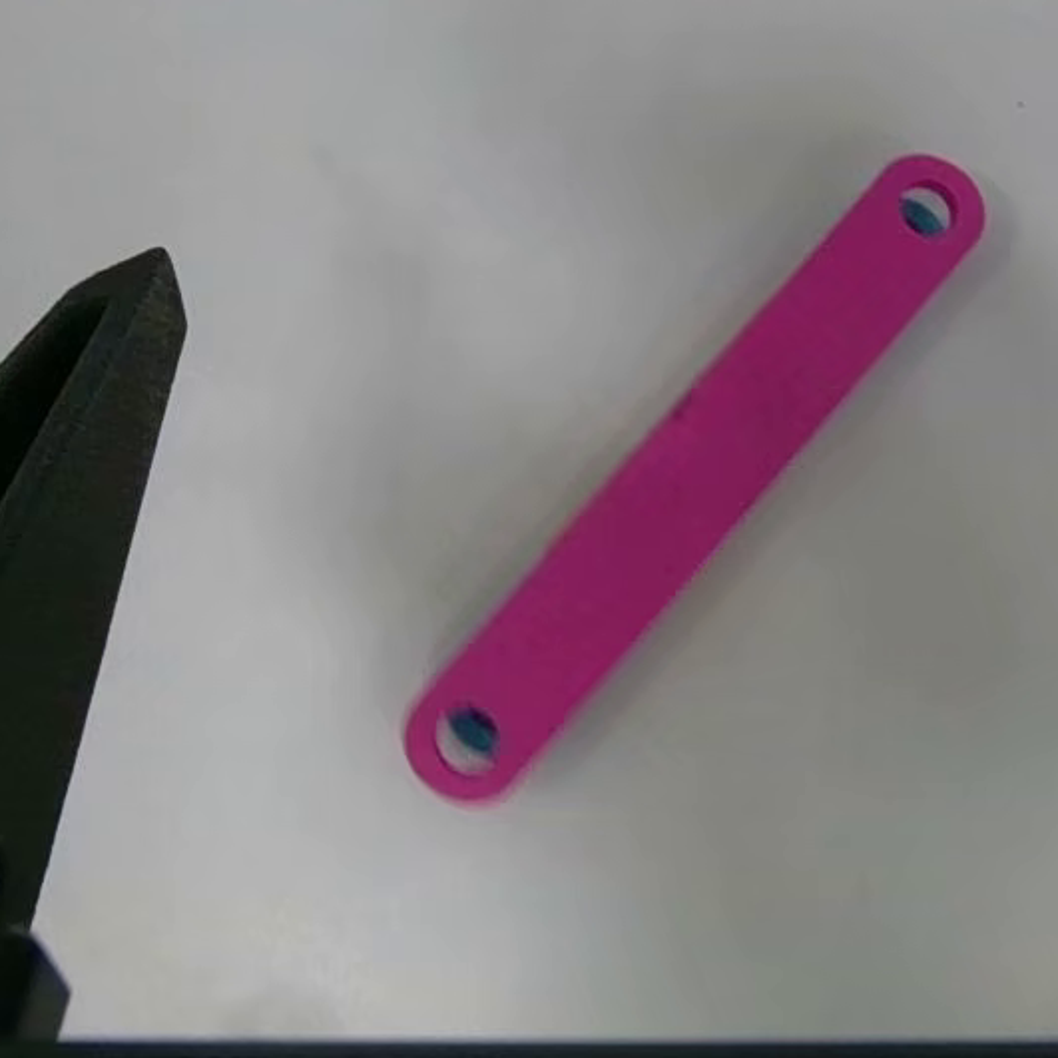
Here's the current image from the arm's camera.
- gripper aperture needed for the pink strip?
Options: 2.0 cm | 4.0 cm | 16.9 cm | 8.3 cm
- 2.0 cm
- What's your best estimate of how long the pink strip is?
Options: 13.1 cm | 8.0 cm
- 13.1 cm
- Tell me the distance from the viewpoint to the pink strip.
Options: 10.4 cm | 39.3 cm | 76.6 cm | 20.2 cm
- 20.2 cm
